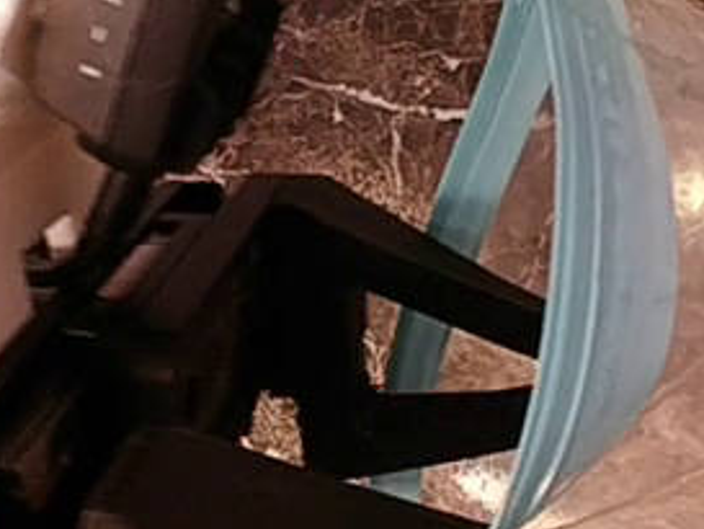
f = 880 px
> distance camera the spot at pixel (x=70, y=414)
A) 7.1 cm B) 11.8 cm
B
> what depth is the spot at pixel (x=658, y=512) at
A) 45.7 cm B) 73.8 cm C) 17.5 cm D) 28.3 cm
D
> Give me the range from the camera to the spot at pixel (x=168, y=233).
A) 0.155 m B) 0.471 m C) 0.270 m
A
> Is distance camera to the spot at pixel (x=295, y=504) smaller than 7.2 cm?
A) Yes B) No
B
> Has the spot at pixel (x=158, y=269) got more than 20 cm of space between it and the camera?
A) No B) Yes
A
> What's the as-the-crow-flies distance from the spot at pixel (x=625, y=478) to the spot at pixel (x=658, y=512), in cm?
1.7 cm
